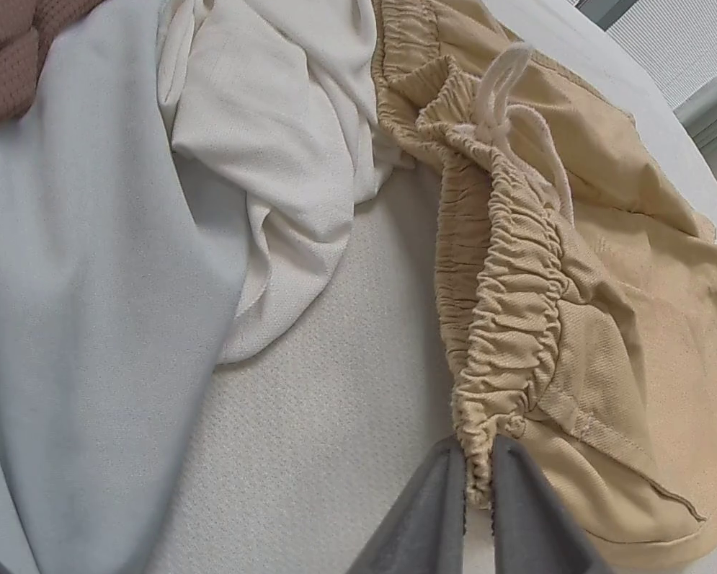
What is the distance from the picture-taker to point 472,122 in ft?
0.407

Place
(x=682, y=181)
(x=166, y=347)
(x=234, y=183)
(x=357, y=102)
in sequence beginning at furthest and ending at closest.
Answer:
(x=682, y=181) > (x=357, y=102) > (x=234, y=183) > (x=166, y=347)

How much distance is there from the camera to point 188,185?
10.3 centimetres

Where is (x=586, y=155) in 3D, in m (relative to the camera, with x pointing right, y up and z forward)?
(0.129, 0.076, 0.178)

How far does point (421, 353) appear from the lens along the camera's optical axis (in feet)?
0.435

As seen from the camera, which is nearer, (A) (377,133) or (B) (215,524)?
(B) (215,524)

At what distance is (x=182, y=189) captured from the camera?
10.2cm

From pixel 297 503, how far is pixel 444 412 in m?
0.056

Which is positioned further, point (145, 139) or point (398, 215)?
point (398, 215)

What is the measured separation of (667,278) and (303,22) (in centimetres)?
29.3

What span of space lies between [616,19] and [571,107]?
4.548ft

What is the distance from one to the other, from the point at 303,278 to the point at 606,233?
203mm

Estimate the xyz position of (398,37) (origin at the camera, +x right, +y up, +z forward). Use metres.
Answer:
(0.013, 0.112, 0.147)

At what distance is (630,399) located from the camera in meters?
0.094

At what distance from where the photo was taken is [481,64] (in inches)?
6.22

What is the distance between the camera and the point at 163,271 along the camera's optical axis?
0.089 meters

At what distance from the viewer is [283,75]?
0.117 m

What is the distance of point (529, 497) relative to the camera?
63 millimetres

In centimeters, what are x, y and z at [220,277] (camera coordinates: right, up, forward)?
(-3.7, 0.2, 10.1)

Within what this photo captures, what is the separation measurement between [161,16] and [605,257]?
250mm

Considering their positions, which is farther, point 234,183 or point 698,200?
point 698,200

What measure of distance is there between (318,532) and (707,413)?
10.17 inches

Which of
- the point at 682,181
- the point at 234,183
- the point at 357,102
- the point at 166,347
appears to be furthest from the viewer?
the point at 682,181
